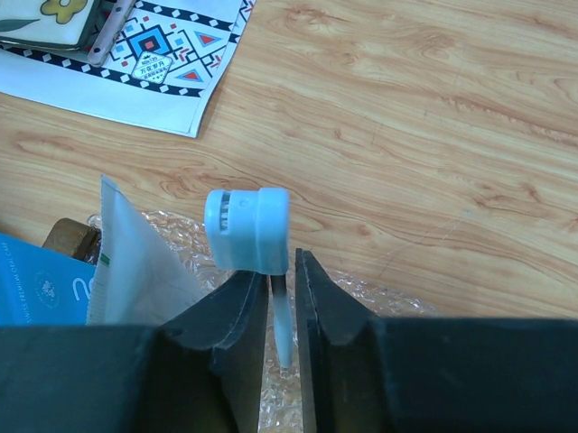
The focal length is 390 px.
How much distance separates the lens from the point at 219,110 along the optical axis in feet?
1.05

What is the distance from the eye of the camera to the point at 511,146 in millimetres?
320

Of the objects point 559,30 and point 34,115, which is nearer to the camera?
point 34,115

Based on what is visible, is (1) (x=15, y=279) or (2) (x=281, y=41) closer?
(1) (x=15, y=279)

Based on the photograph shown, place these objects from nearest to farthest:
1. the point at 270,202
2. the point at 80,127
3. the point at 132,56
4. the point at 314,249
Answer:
1. the point at 270,202
2. the point at 314,249
3. the point at 80,127
4. the point at 132,56

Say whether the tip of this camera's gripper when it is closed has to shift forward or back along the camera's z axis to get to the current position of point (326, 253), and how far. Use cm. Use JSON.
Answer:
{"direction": "forward", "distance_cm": 13.9}

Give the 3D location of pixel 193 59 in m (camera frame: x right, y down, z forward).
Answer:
(-0.083, -0.136, 0.333)

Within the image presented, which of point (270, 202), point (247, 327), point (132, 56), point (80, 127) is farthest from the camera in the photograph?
point (132, 56)

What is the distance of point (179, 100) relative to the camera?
317 millimetres

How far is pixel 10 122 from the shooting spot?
31.1cm

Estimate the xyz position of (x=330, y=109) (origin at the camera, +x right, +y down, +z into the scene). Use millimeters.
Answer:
(35, -89, 324)

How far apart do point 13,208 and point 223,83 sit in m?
0.19

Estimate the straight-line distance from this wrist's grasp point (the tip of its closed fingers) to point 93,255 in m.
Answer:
0.12

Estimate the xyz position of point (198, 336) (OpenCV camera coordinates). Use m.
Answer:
(-0.017, 0.022, 0.071)

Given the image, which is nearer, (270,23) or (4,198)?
(4,198)

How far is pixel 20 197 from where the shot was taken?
0.29 meters

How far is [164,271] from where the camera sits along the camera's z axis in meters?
0.13

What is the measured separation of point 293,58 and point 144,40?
133mm

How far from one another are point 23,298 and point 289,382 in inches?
7.13

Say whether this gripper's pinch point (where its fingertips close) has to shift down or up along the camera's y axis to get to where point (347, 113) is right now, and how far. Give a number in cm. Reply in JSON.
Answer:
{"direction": "up", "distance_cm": 10.3}

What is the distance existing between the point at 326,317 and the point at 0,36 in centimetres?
37.5

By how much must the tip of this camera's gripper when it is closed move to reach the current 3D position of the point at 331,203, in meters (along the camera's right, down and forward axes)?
(0.041, -0.027, 0.150)

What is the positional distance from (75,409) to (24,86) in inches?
14.84

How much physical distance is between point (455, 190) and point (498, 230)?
43 millimetres

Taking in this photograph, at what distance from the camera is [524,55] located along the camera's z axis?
348mm

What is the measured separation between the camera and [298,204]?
0.980 feet

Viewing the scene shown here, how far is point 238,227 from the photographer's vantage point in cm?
10.8
